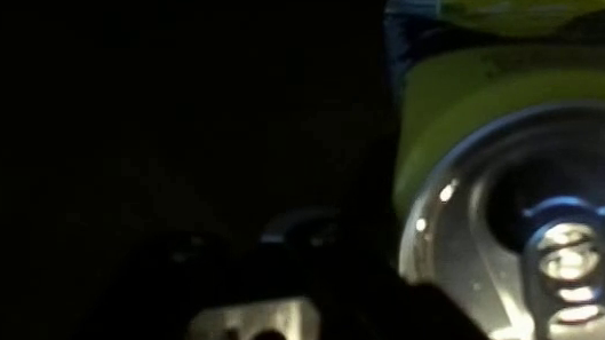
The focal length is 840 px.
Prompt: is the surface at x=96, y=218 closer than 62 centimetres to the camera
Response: yep

